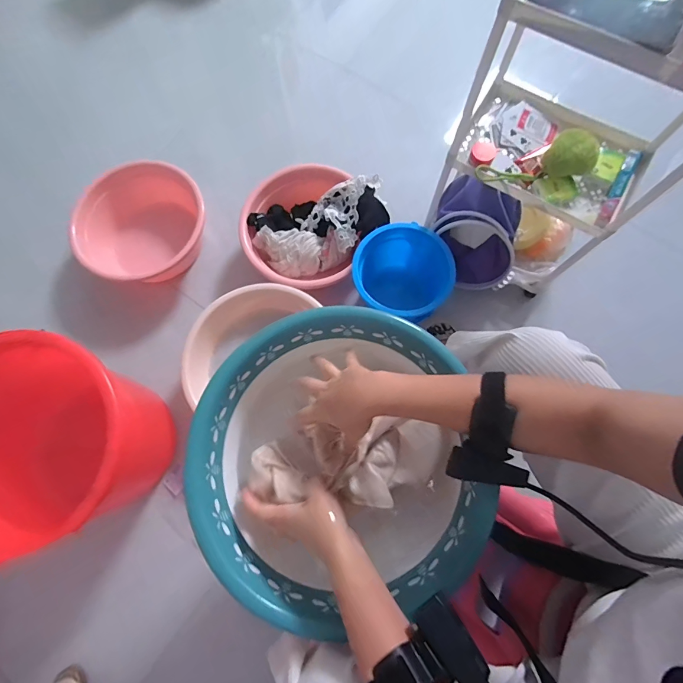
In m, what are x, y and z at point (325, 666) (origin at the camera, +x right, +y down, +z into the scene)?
(-0.016, 0.319, 0.368)

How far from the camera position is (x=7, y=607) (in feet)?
2.35

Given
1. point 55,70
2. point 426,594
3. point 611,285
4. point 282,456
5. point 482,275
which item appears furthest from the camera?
point 55,70

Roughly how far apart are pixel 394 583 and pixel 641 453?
1.040 feet

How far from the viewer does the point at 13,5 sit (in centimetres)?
118.4

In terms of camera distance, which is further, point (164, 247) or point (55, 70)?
point (55, 70)

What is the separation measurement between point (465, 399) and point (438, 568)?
0.22 m

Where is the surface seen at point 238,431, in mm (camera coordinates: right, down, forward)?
(-146, 128, 534)

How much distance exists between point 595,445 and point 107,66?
75.68 inches

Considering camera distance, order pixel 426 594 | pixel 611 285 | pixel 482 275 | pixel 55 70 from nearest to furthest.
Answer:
pixel 426 594
pixel 482 275
pixel 611 285
pixel 55 70

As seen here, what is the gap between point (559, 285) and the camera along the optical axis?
4.191ft

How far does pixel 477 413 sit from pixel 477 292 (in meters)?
0.58

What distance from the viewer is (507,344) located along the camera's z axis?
41.8 cm

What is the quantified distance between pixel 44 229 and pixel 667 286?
6.593ft

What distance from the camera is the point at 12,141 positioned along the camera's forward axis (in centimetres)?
127.8

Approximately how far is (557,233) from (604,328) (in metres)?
0.64

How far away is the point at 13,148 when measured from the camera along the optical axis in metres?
1.28

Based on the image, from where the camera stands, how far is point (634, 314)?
117.3 cm

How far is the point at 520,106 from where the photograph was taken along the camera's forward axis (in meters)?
0.69

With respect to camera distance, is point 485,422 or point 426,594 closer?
point 485,422

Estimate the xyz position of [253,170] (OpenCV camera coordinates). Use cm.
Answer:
(-42.9, -83.1, 182.4)

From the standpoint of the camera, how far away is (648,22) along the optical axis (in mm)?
393

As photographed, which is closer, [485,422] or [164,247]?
[485,422]
